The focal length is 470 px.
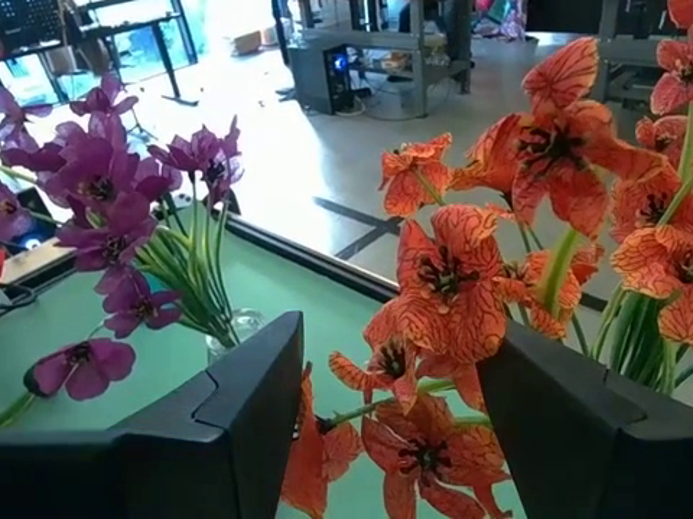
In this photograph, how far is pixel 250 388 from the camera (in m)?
0.069

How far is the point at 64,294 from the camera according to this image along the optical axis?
24.80 inches

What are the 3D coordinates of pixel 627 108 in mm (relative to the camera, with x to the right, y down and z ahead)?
(1711, -920, 2799)

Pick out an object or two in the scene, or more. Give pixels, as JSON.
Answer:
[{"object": "orange-red flowers", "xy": [553, 160]}]

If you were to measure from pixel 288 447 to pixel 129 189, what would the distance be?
122 millimetres

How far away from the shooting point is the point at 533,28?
14.887ft

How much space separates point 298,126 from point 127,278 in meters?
3.508

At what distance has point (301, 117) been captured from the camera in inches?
144.78

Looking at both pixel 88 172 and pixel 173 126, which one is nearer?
pixel 88 172

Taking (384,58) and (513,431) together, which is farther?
(384,58)

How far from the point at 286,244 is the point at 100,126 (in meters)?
0.467

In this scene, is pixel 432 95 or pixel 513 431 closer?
pixel 513 431

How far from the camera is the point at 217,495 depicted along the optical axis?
0.178ft

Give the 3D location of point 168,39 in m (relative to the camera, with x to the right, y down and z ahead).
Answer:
(-1.629, -2.013, 4.283)

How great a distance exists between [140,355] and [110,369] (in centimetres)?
36.5

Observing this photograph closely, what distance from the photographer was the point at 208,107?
4.041m

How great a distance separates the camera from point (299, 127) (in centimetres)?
350.6

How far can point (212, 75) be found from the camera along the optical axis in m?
4.667
